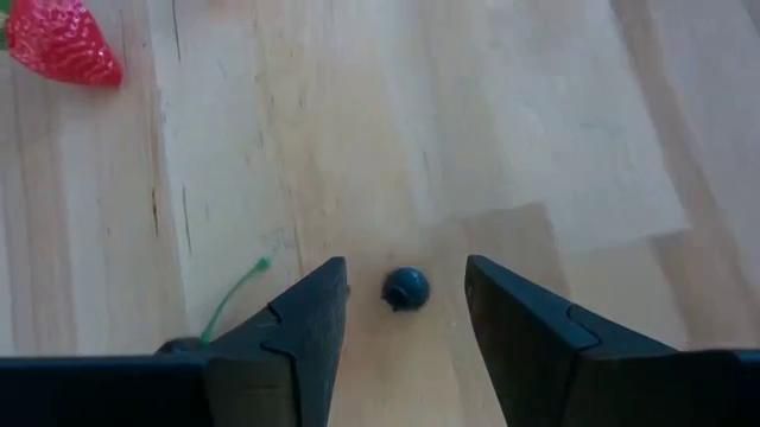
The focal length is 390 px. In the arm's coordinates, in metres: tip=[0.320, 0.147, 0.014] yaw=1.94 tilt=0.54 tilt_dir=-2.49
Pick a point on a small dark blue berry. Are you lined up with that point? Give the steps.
Small dark blue berry: pixel (407, 286)
Spot straight below the gripper: (419, 278)
Error right in the image ≈ -0.004 m
Error up in the image ≈ -0.002 m
Image right, in the arm's axes = (cos(yaw), sin(yaw)) = (cos(1.94), sin(1.94)) = (-0.361, 0.933)
Image up, in the arm's axes = (-sin(yaw), cos(yaw)) = (-0.933, -0.361)
Move = error right × image right + error up × image up = -0.004 × (-0.361, 0.933) + (-0.002) × (-0.933, -0.361) = (0.003, -0.003) m
Target = tip + move = (0.320, 0.147) + (0.003, -0.003) = (0.323, 0.144) m
Distance to move = √(0.003² + (-0.003)²) = 0.004 m
Lined up (within 0.02 m)? 0.004 < 0.02, so yes
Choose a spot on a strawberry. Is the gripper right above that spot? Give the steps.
Strawberry: pixel (56, 40)
Spot straight below the gripper: (419, 278)
Error right in the image ≈ -0.125 m
Error up in the image ≈ 0.084 m
Image right, in the arm's axes = (cos(yaw), sin(yaw)) = (cos(1.94), sin(1.94)) = (-0.361, 0.933)
Image up, in the arm's axes = (-sin(yaw), cos(yaw)) = (-0.933, -0.361)
Move = error right × image right + error up × image up = -0.125 × (-0.361, 0.933) + 0.084 × (-0.933, -0.361) = (-0.033, -0.147) m
Target = tip + move = (0.320, 0.147) + (-0.033, -0.147) = (0.287, 0.000) m
Distance to move = √((-0.033)² + (-0.147)²) = 0.151 m
Lined up (within 0.02 m)? 0.151 ≥ 0.02, so no
